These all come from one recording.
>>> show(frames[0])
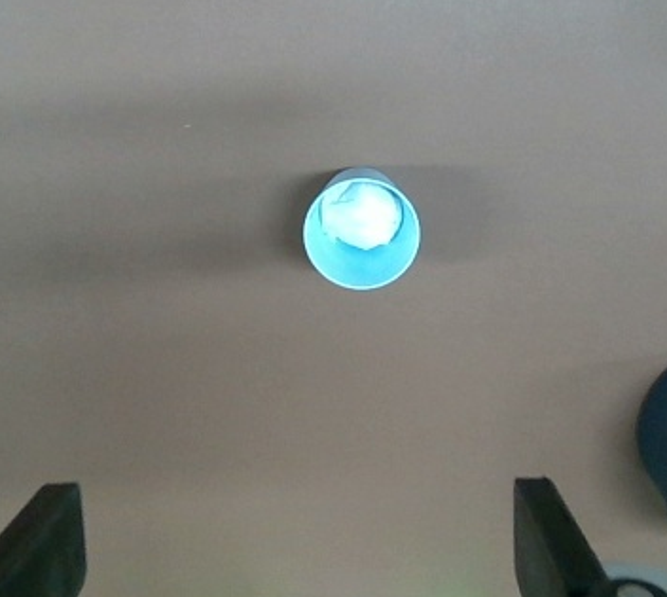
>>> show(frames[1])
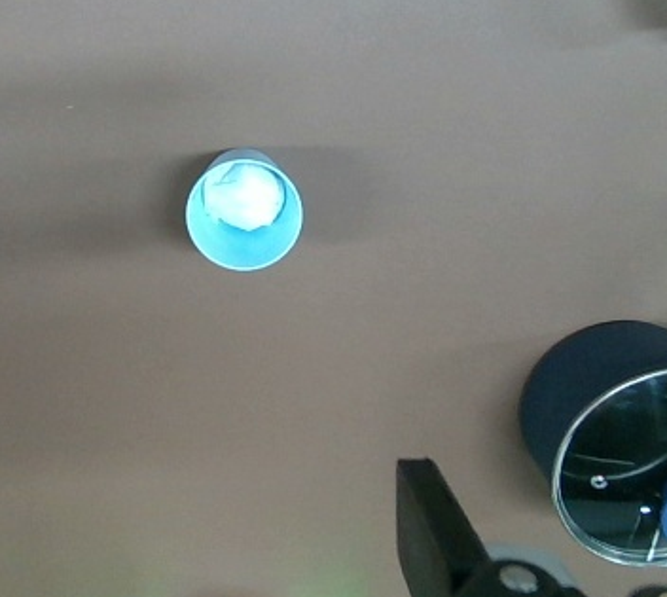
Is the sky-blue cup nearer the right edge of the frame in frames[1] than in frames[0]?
No.

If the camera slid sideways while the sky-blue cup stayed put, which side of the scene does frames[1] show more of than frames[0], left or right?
Right.

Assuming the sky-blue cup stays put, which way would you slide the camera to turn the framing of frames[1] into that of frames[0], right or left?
Left.

